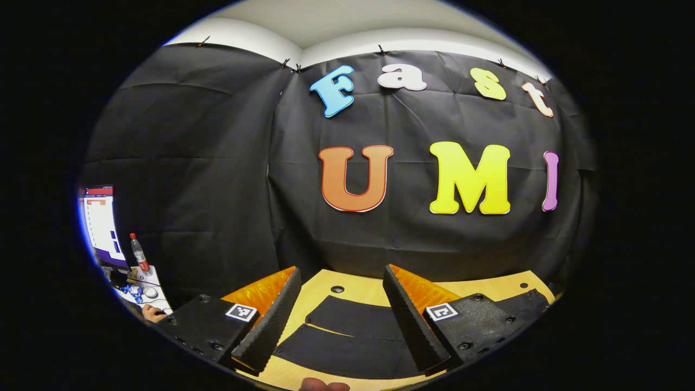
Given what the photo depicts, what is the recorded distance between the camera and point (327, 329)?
340 mm

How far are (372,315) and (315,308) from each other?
175 millimetres

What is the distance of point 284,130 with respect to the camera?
77.8cm

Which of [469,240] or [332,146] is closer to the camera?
[469,240]

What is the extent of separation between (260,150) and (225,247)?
22.13 inches

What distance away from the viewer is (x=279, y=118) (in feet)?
2.59

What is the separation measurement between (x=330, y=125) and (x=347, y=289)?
78.7cm

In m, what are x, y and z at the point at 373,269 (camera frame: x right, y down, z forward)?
(0.118, 0.336, 0.675)

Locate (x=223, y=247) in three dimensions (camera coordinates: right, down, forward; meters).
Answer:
(-0.558, 0.252, 0.628)

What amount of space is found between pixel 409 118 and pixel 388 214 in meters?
0.44

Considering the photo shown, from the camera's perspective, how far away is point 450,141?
54.1 centimetres

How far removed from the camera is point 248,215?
0.73 m

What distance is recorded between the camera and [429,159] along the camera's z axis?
57.7 centimetres

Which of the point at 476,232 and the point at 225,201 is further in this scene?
the point at 225,201

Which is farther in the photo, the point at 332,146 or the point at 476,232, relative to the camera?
the point at 332,146

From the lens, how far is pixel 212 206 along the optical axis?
60.0 centimetres

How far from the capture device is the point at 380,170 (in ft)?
2.09
